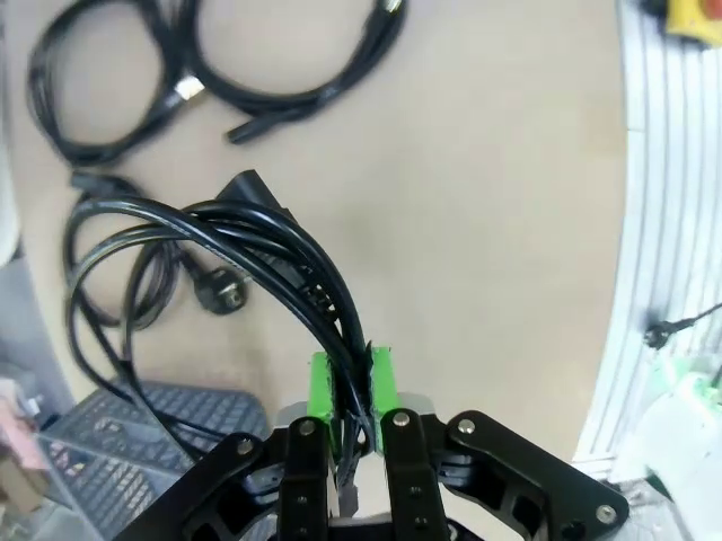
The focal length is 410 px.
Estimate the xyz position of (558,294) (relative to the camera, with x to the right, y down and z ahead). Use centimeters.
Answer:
(15.5, 1.4, 29.7)

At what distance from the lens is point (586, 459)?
523 mm

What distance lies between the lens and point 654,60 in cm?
33.0

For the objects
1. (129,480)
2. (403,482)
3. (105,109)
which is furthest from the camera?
(129,480)

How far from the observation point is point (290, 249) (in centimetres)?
13.5

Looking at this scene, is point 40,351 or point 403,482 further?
point 40,351

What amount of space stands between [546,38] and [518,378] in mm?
271

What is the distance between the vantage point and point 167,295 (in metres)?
0.338

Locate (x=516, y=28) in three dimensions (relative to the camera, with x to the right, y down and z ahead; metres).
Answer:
(0.107, -0.172, 0.234)

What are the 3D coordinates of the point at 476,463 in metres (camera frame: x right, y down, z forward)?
(0.029, 0.048, 0.094)

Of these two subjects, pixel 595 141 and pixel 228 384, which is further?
pixel 228 384

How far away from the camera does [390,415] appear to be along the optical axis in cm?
10.8

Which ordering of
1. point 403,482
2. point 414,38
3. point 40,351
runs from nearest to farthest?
point 403,482, point 414,38, point 40,351

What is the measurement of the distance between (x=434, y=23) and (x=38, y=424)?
106.34 inches

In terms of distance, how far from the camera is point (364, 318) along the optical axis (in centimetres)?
32.5

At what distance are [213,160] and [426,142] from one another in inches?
6.38

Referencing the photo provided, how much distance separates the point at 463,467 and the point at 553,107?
25.2cm

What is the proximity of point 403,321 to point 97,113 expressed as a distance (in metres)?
0.326

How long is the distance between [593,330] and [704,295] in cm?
28.6

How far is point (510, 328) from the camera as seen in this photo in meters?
0.312

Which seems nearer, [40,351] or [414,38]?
[414,38]

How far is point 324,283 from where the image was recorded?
0.446 ft

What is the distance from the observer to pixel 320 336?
132 mm
